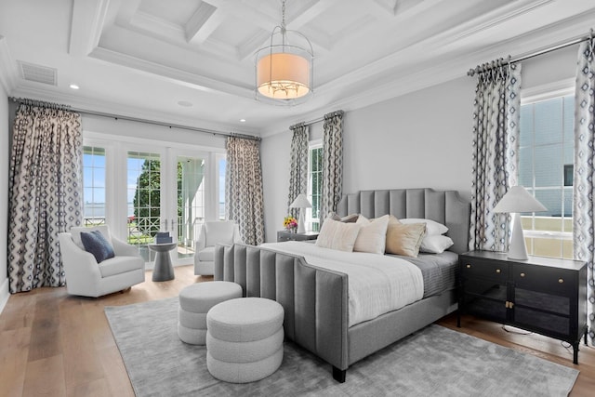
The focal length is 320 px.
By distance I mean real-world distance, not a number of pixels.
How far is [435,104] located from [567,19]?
1305mm

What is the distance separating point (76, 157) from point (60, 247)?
4.50 ft

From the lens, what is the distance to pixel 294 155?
5.64m

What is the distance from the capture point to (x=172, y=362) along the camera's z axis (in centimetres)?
228

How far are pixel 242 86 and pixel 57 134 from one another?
264cm

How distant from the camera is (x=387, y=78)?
158 inches

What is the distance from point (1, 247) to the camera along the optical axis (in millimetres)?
3752

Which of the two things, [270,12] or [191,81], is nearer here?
[270,12]

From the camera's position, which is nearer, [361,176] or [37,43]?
[37,43]

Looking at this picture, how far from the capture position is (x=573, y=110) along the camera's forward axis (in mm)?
2832

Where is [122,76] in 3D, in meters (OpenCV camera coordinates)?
(-2.13, -1.48, 3.87)

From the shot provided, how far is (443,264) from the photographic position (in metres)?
2.93

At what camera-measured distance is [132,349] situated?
8.15ft

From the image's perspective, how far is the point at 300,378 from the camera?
2051 mm

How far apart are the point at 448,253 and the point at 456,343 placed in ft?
3.26

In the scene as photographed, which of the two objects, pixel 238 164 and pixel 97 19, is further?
pixel 238 164

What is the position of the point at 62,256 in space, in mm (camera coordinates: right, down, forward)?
(-2872, 705, 3885)

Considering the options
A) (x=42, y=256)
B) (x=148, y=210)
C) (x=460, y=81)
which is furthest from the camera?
(x=148, y=210)

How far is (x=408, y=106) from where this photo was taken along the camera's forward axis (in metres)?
3.99

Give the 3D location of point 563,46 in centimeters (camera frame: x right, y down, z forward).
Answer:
(230, -132, 274)

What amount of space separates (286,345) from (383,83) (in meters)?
3.34

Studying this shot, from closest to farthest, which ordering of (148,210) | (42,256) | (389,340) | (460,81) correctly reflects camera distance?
(389,340)
(460,81)
(42,256)
(148,210)

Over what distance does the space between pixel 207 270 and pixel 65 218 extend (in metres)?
2.08
